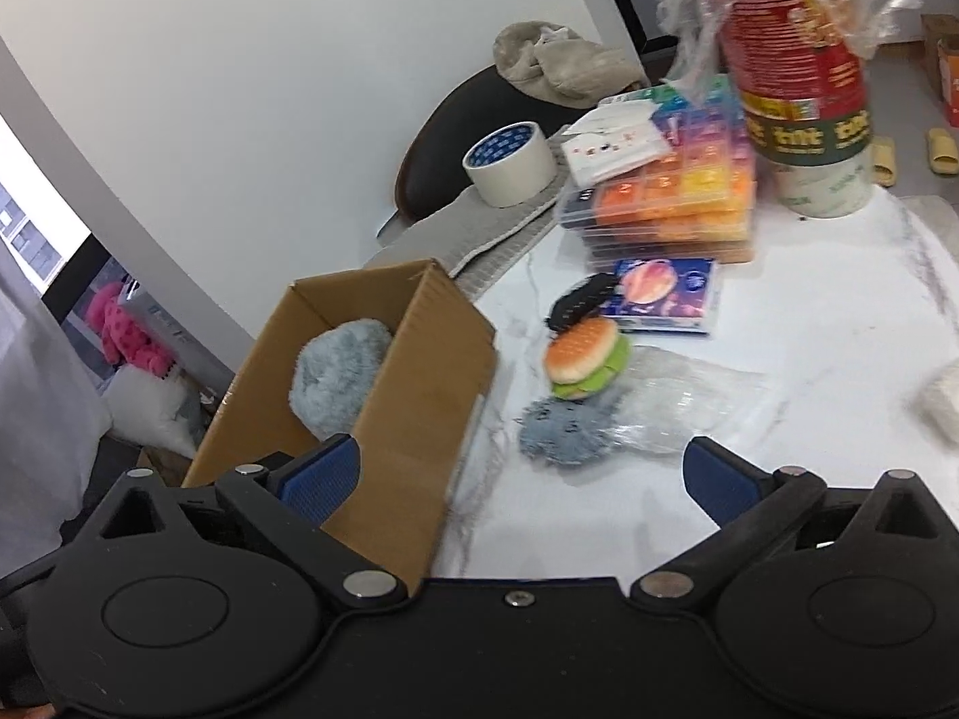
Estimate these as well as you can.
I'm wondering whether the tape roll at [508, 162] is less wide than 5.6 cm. No
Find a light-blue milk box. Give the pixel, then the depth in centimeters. I can't see the light-blue milk box here.
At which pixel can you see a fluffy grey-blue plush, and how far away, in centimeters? [336, 378], 31.8 cm
